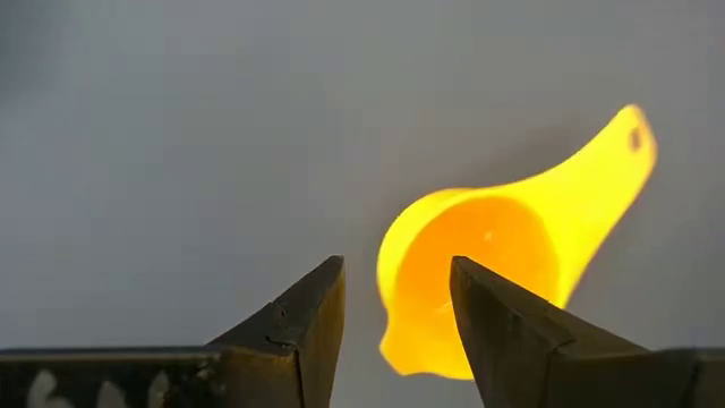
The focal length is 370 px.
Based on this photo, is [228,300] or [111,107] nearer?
[111,107]

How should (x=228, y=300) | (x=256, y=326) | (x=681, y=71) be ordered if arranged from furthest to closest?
(x=681, y=71), (x=228, y=300), (x=256, y=326)

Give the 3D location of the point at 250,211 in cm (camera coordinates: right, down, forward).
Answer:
(-4.8, 0.2, 15.4)

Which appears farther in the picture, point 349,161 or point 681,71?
point 681,71

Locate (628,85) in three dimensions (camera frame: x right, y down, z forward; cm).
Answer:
(13.0, -6.0, 17.9)

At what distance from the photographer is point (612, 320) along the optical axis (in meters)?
0.196

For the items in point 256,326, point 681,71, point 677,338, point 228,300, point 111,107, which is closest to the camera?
point 256,326

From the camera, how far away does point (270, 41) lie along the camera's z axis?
0.477 feet

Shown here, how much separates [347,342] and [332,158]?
0.085 metres

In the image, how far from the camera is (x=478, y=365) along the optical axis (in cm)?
8.5

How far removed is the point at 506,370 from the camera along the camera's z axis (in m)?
0.072

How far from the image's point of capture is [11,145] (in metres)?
0.133

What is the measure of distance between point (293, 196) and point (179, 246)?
51 mm

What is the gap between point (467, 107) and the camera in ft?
0.526

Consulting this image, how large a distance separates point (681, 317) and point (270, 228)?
23.2cm

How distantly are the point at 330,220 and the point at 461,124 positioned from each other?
0.072m

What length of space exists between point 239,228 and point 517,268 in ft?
0.393

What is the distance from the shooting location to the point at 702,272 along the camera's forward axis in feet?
0.672

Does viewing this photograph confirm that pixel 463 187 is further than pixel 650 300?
No

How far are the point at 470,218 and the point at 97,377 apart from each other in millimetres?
136

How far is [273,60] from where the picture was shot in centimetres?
14.7

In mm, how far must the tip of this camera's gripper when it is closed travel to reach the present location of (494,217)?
62

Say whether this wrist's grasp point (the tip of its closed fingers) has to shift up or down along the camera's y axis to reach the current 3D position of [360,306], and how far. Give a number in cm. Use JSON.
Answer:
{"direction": "down", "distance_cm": 2.7}

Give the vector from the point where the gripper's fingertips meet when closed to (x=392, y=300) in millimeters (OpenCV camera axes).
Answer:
(1, 19, 42)

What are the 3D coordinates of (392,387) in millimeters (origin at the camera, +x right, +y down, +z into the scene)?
(13, 89, 181)

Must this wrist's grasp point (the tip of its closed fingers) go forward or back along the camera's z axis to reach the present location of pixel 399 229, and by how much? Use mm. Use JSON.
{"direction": "forward", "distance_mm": 49}

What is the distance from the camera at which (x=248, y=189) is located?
15.2 centimetres
